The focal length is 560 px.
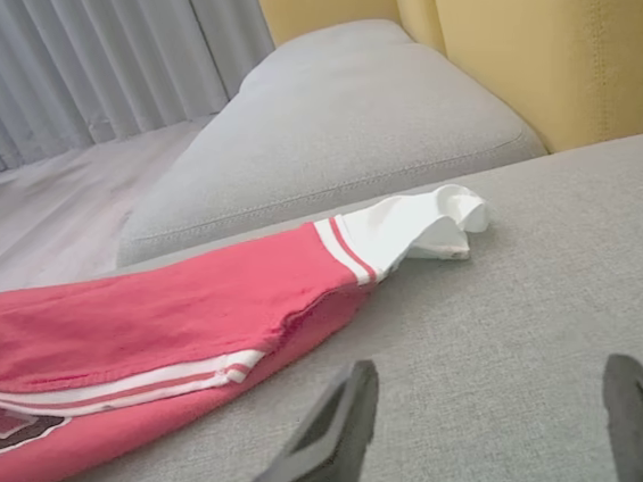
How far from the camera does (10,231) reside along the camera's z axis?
8.517 feet

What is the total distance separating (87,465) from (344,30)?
2481 mm

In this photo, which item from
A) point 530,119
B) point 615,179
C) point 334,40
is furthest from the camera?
point 334,40

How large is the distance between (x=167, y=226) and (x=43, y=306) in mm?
447

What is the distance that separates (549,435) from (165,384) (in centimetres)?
17.3

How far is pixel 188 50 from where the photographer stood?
3914mm

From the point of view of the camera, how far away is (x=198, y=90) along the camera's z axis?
400.1cm

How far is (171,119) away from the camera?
4081mm

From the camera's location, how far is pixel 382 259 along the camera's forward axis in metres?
0.30

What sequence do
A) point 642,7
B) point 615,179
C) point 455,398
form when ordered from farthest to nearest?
1. point 642,7
2. point 615,179
3. point 455,398

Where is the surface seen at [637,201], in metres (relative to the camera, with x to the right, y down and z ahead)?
(0.202, -0.030, 0.336)

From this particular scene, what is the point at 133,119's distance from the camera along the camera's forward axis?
4.09 m

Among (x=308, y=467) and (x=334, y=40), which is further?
(x=334, y=40)

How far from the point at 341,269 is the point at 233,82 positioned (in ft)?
12.50

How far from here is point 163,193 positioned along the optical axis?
826 millimetres

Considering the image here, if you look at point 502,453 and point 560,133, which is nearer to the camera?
point 502,453

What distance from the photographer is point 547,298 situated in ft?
0.88

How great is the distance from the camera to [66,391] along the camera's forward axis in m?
0.28

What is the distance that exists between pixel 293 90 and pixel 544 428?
109.6 centimetres

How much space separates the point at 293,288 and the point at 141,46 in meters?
3.94

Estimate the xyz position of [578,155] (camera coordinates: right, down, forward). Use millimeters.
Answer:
(216, -77, 459)

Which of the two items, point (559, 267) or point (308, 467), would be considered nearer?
point (308, 467)

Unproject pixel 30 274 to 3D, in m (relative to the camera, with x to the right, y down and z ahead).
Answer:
(-0.854, 0.117, 1.984)
